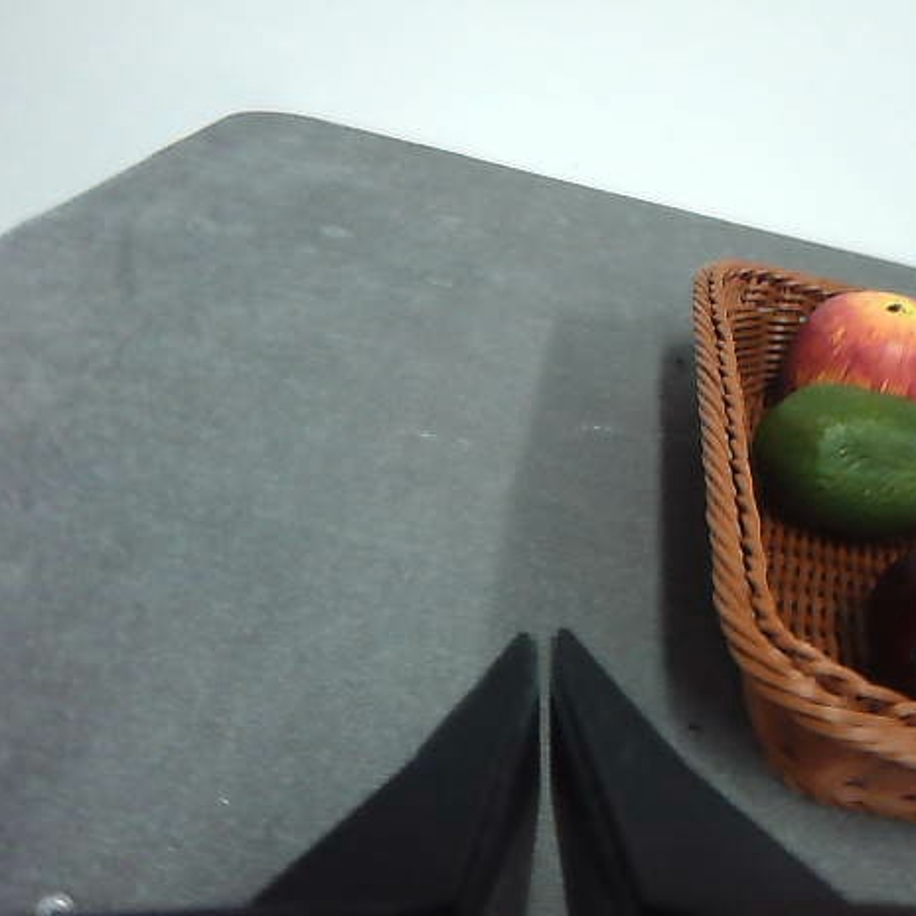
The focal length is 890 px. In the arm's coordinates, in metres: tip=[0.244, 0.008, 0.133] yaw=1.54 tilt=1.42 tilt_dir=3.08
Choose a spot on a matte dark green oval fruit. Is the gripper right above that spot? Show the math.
Matte dark green oval fruit: at (859, 458)
Spot straight below the gripper: below the image
Error right in the image ≈ 0.126 m
Error up in the image ≈ 0.187 m
Image right, in the arm's axes = (cos(yaw), sin(yaw)) = (cos(1.54), sin(1.54)) = (0.031, 1.000)
Image up, in the arm's axes = (-sin(yaw), cos(yaw)) = (-1.000, 0.031)
Move = error right × image right + error up × image up = 0.126 × (0.031, 1.000) + 0.187 × (-1.000, 0.031) = (-0.183, 0.132) m
Goal = tip + move = (0.244, 0.008) + (-0.183, 0.132) = (0.061, 0.140) m
Length of the move = √((-0.183)² + 0.132²) = 0.226 m
Lined up (within 0.02 m)? 0.226 ≥ 0.02, so no
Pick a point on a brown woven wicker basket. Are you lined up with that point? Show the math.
Brown woven wicker basket: at (887, 759)
Spot straight below the gripper: below the image
Error right in the image ≈ 0.093 m
Error up in the image ≈ 0.054 m
Image right, in the arm's axes = (cos(yaw), sin(yaw)) = (cos(1.54), sin(1.54)) = (0.031, 1.000)
Image up, in the arm's axes = (-sin(yaw), cos(yaw)) = (-1.000, 0.031)
Move = error right × image right + error up × image up = 0.093 × (0.031, 1.000) + 0.054 × (-1.000, 0.031) = (-0.051, 0.095) m
Goal = tip + move = (0.244, 0.008) + (-0.051, 0.095) = (0.193, 0.103) m
Length of the move = √((-0.051)² + 0.095²) = 0.108 m
Lined up (within 0.02 m)? 0.108 ≥ 0.02, so no
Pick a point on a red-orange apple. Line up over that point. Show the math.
Red-orange apple: at (871, 346)
Spot straight below the gripper: below the image
Error right in the image ≈ 0.143 m
Error up in the image ≈ 0.250 m
Image right, in the arm's axes = (cos(yaw), sin(yaw)) = (cos(1.54), sin(1.54)) = (0.031, 1.000)
Image up, in the arm's axes = (-sin(yaw), cos(yaw)) = (-1.000, 0.031)
Move = error right × image right + error up × image up = 0.143 × (0.031, 1.000) + 0.250 × (-1.000, 0.031) = (-0.246, 0.151) m
Goal = tip + move = (0.244, 0.008) + (-0.246, 0.151) = (-0.002, 0.159) m
Length of the move = √((-0.246)² + 0.151²) = 0.289 m
Lined up to begin with (within 0.02 m)? 0.289 ≥ 0.02, so no
